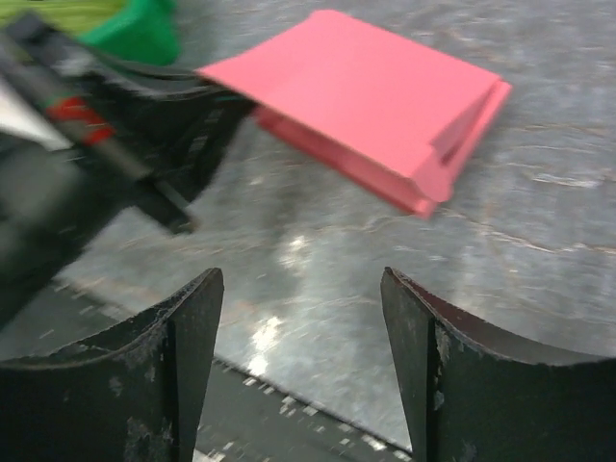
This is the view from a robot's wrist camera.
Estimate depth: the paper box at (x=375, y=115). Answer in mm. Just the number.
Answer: 172
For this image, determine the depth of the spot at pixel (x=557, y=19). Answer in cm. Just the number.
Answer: 22.4
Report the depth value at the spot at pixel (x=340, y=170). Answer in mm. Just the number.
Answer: 241
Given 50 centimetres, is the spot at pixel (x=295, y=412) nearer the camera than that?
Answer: Yes
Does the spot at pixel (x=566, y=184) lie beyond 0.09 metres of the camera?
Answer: Yes
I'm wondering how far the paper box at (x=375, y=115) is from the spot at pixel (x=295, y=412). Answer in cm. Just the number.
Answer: 18.5
